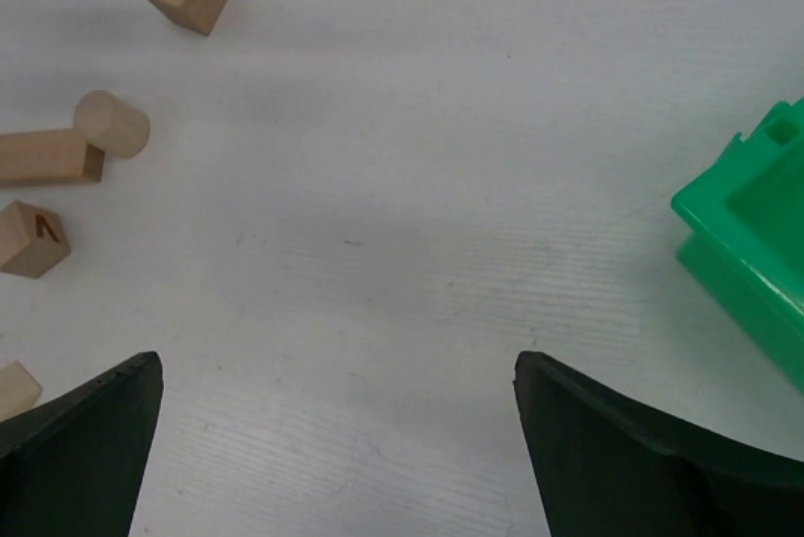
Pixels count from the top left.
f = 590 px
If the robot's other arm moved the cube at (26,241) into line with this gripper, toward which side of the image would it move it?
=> right
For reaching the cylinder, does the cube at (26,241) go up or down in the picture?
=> up
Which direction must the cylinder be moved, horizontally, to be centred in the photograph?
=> right
